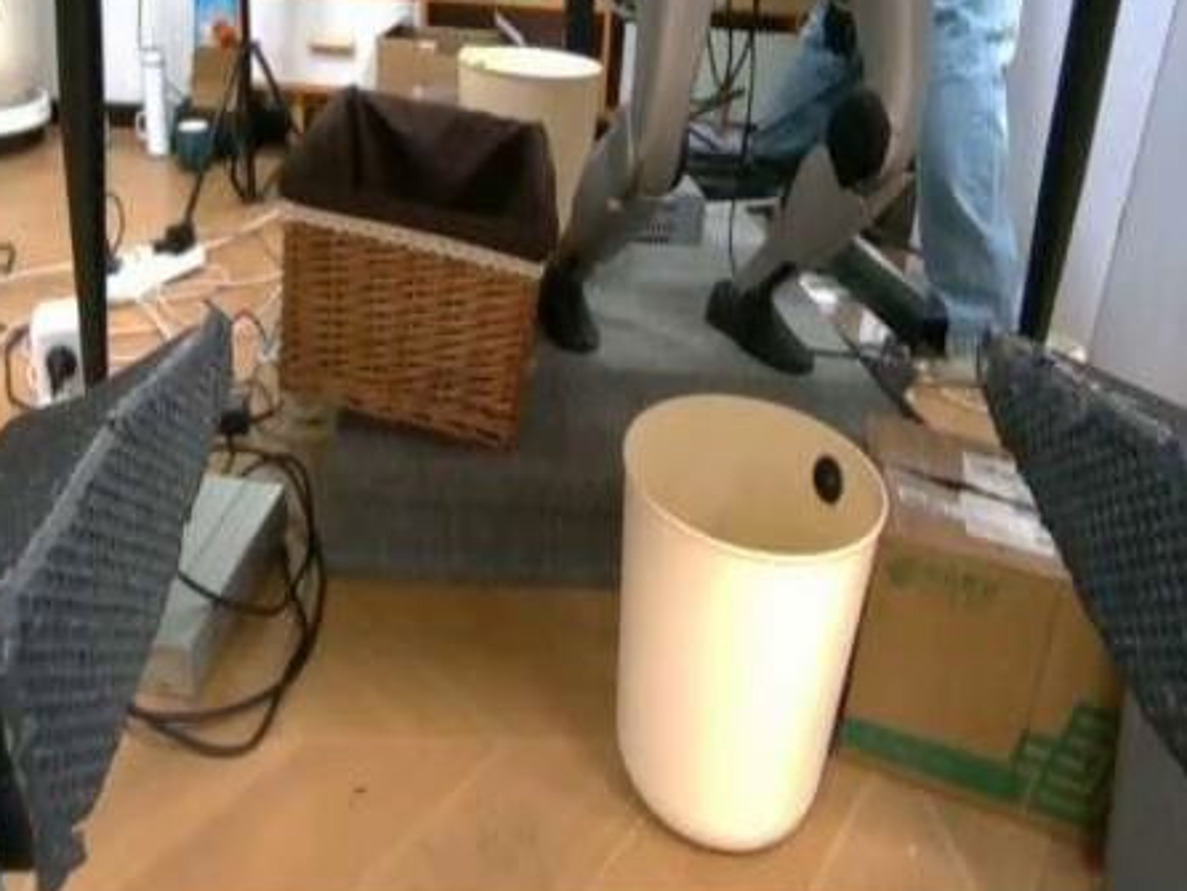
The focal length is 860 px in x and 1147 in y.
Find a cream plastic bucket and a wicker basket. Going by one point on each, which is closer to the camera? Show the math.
Cream plastic bucket: at (746, 565), depth ≈ 66.1 cm
Wicker basket: at (408, 325), depth ≈ 102.1 cm
Compare the depths: 66.1 < 102.1
Closer: cream plastic bucket
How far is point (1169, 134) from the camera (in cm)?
147.3
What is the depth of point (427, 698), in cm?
90.2
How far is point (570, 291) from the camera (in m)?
1.318
